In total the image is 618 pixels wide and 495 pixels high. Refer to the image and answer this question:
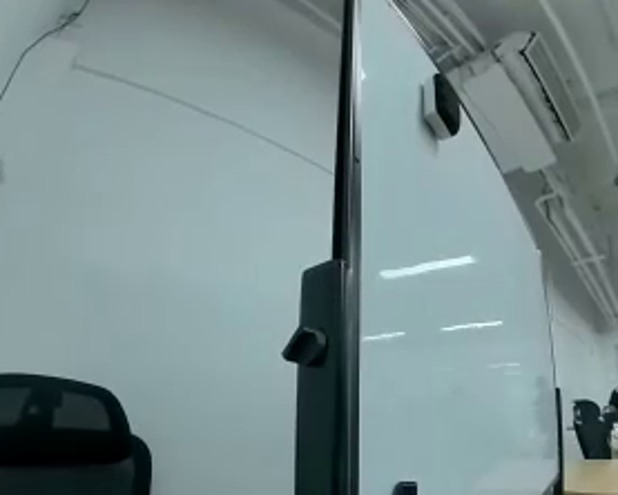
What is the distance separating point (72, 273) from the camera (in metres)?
0.862

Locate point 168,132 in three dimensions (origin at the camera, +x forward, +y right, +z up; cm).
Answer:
(119.7, -48.1, 41.1)

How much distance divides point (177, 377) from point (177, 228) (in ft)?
1.531

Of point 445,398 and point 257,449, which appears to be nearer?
point 445,398

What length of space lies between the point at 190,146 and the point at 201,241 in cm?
36.0

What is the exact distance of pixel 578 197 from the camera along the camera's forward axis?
10.724 feet

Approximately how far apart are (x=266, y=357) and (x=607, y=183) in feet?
13.673

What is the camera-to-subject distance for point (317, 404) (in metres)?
0.189

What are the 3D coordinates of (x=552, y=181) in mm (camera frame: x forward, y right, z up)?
(2396, 1883, 644)

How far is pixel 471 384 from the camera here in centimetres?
37.6

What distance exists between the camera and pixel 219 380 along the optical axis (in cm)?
98.8

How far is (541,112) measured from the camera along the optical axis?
77.38 inches

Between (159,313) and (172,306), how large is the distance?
4.5 centimetres

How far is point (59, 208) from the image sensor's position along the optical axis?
0.900 metres

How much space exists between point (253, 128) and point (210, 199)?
0.400 m

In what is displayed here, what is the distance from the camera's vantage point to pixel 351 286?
0.232 metres

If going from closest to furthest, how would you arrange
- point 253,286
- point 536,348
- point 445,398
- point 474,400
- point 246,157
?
point 445,398, point 474,400, point 536,348, point 253,286, point 246,157

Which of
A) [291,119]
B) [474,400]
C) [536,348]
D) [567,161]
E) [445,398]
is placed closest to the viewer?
[445,398]

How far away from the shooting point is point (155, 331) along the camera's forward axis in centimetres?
93.6

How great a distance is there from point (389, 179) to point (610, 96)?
9.856 ft

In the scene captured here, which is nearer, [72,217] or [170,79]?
[72,217]

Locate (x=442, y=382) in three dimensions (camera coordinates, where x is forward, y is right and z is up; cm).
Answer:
(31.4, 14.0, -13.6)

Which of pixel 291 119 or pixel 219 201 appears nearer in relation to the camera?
pixel 219 201
